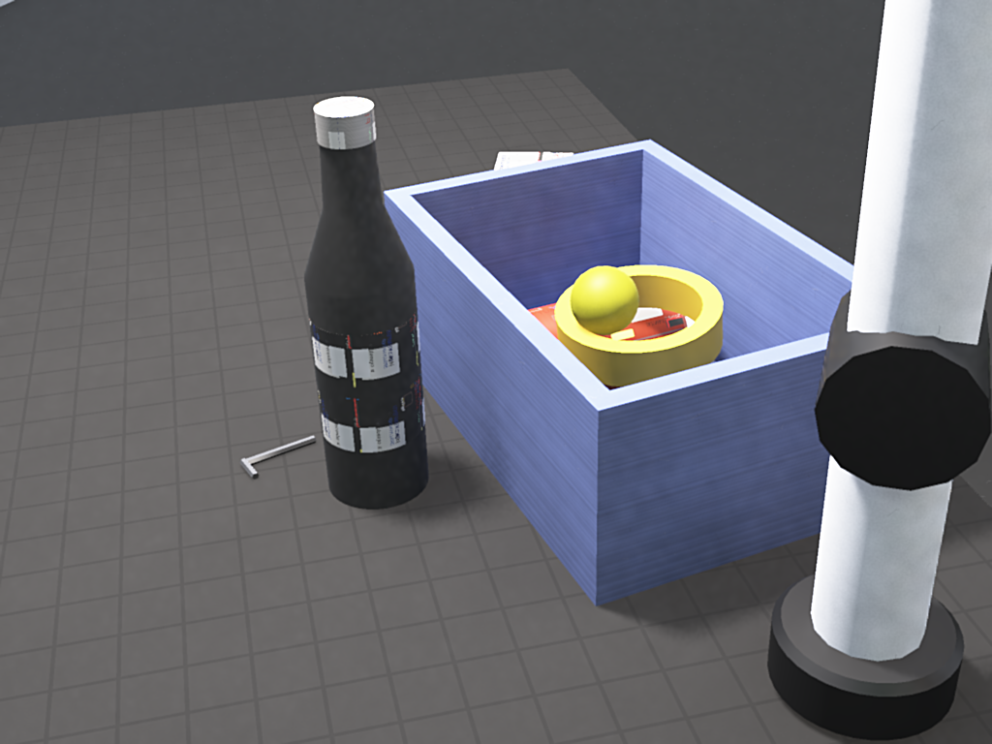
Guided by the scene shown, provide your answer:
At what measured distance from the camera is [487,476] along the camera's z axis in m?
0.768

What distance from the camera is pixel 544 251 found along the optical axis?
90.0 cm

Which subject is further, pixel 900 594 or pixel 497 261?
pixel 497 261

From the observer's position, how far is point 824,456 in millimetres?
684

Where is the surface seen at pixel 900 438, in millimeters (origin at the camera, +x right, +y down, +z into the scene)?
(159, 26, 504)

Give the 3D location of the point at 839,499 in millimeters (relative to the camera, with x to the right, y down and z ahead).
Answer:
(147, 55, 550)

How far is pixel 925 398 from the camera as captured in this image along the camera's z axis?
0.492 metres

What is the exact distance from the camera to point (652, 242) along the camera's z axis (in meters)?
0.914

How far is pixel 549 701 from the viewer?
0.608 meters

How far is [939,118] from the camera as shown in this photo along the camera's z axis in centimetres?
44.9

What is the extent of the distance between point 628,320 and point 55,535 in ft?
1.143

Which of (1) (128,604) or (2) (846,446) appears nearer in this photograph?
(2) (846,446)

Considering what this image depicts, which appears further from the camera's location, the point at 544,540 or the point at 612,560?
the point at 544,540

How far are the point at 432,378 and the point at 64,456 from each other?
0.236 metres

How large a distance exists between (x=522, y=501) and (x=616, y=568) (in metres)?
0.091

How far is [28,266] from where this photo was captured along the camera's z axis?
104.0 cm

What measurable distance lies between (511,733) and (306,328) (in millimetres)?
422
